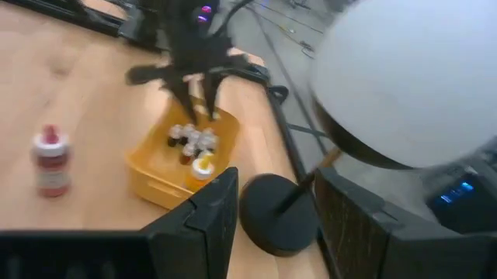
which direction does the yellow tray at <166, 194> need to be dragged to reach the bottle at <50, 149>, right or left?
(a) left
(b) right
(a) left
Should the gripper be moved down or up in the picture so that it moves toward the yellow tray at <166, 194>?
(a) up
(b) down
(b) down
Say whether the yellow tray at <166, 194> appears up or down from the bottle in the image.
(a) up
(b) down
(b) down
